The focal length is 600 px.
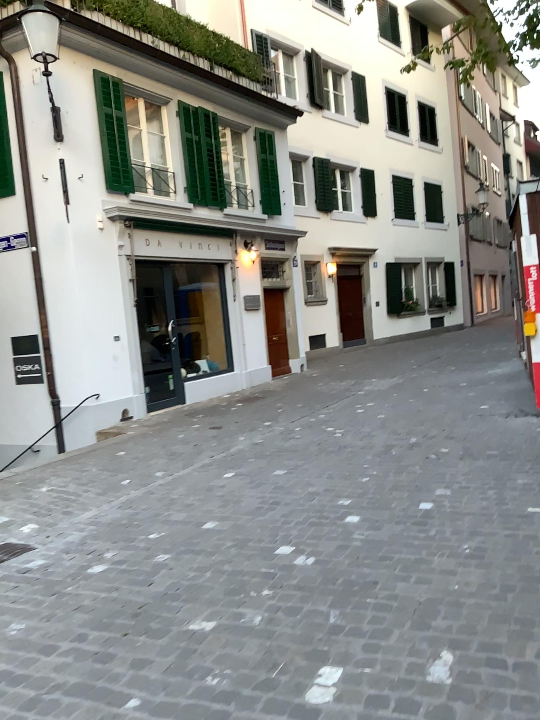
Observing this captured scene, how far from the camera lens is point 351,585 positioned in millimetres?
2967

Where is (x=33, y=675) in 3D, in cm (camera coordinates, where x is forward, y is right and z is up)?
(248, -97, -134)

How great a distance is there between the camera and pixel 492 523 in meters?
3.56

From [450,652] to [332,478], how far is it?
2.60 meters

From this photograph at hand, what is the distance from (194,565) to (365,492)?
1496 millimetres

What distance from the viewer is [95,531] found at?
4359 millimetres

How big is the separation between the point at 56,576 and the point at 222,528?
1.09 metres

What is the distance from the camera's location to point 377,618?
2.61m

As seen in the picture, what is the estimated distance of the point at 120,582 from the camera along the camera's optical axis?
3354 mm

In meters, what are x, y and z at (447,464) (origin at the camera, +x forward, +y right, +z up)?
(4.82, 1.44, -0.90)

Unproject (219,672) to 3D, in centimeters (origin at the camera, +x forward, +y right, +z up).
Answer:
(234, -19, -125)

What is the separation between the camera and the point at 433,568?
3.06 metres

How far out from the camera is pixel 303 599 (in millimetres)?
2875

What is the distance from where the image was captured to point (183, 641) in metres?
2.60

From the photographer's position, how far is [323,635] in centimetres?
252
